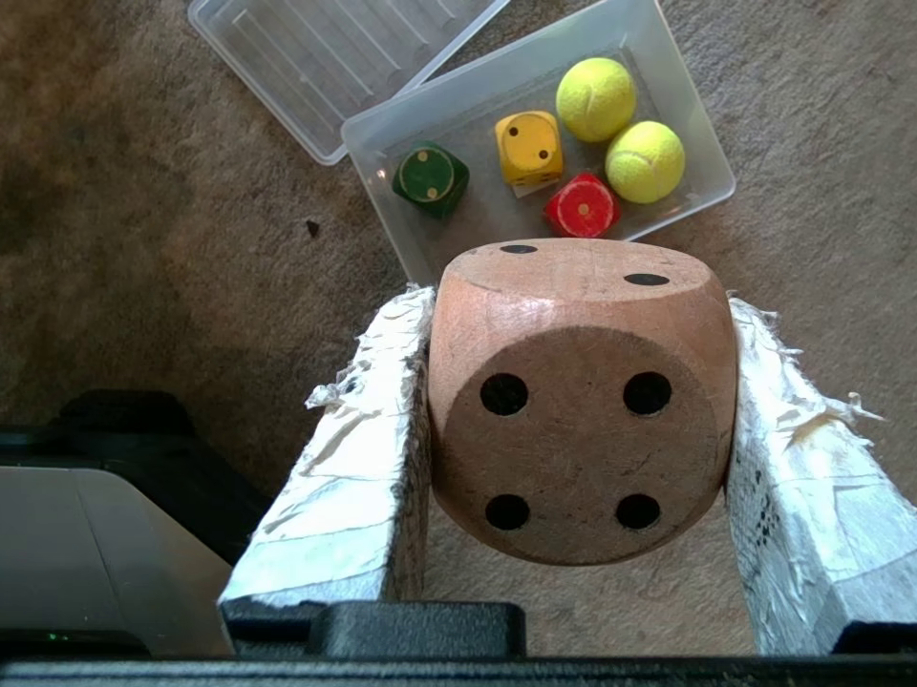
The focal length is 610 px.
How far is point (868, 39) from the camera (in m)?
0.548
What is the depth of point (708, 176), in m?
0.495
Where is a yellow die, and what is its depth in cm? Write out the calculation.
Pixel: (526, 132)
Endpoints: (523, 113), (535, 183)
Apparent size = √((535 − 523)² + (183 − 113)²) = 71 px
Physical size ≈ 5.7 cm
Distance from the camera = focal length × physical size / apparent size = 610 × 5.7 / 71 = 49.0 cm
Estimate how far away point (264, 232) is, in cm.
56.4
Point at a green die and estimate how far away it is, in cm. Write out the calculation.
Pixel: (433, 175)
Endpoints: (403, 160), (460, 197)
Apparent size = √((460 − 403)² + (197 − 160)²) = 68 px
Physical size ≈ 5.5 cm
Distance from the camera = focal length × physical size / apparent size = 610 × 5.5 / 68 = 49.3 cm
